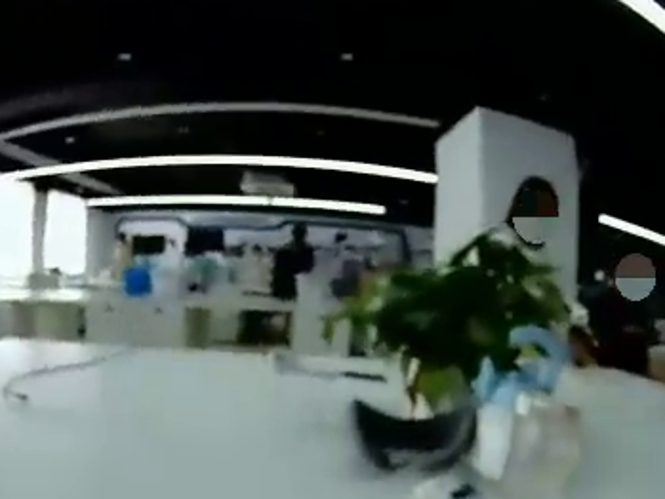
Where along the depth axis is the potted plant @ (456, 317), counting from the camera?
0.51m

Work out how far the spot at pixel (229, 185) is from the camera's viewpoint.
4.86m

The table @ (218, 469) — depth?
0.43m

